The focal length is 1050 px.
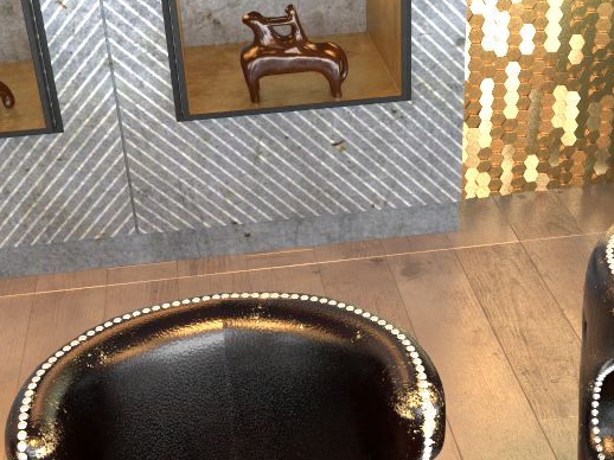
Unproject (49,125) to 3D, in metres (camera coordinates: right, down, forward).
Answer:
(-0.79, -0.32, 3.26)

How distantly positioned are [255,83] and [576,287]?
1.21m

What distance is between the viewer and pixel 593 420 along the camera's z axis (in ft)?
4.82

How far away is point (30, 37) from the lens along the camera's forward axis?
3.12 meters

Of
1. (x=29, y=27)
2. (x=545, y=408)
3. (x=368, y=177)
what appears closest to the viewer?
(x=545, y=408)

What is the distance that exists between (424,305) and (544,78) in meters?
1.01

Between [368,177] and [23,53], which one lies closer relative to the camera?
[368,177]

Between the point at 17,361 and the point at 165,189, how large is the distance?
74 centimetres

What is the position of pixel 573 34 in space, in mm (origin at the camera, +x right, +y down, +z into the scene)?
(925, -675, 3681)

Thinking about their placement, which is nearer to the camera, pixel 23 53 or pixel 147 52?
pixel 147 52

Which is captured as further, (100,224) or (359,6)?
(359,6)

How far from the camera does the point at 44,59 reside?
3.22m

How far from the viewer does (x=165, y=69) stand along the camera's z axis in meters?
3.28

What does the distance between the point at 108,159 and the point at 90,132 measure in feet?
0.35

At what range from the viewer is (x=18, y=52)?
12.5 feet

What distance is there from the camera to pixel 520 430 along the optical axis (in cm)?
274

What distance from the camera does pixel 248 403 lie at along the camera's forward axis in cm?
133

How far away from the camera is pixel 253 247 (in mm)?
3645

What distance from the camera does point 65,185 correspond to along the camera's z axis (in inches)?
135

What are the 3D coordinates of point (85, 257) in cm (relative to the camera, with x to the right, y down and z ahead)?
(-75, 10, 359)

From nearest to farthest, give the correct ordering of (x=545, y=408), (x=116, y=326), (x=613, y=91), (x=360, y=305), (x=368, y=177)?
(x=116, y=326)
(x=545, y=408)
(x=360, y=305)
(x=368, y=177)
(x=613, y=91)

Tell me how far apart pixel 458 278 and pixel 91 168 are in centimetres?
124

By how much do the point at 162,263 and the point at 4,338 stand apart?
610mm
